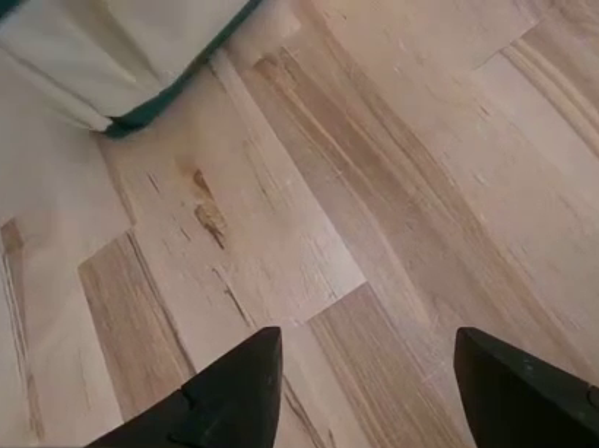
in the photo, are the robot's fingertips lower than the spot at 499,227 yes
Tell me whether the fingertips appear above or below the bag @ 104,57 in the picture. below
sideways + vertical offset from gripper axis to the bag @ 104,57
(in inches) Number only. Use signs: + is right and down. [-4.8, -2.7]
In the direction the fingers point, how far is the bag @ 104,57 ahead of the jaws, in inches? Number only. 6.1
